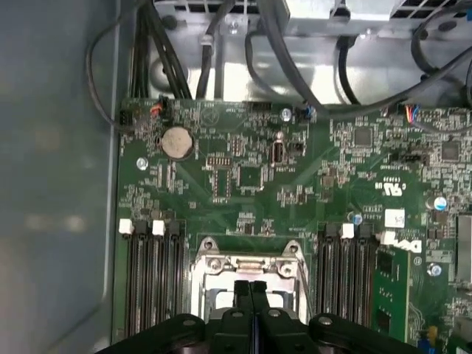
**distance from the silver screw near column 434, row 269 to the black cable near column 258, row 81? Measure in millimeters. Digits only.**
173

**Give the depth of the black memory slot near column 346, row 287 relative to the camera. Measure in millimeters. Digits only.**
189

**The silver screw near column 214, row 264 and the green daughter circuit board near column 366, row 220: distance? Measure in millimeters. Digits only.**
104

